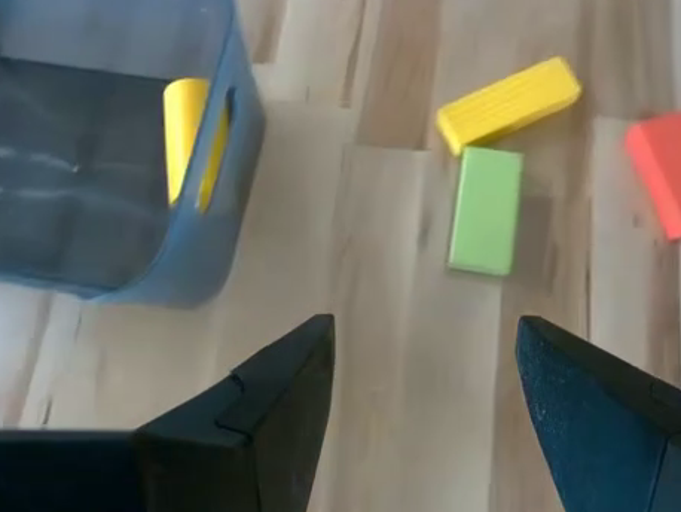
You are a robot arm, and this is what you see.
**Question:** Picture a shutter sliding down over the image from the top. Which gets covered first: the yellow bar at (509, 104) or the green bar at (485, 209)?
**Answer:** the yellow bar

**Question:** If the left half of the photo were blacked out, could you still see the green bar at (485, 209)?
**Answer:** yes

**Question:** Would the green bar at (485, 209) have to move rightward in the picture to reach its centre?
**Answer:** no

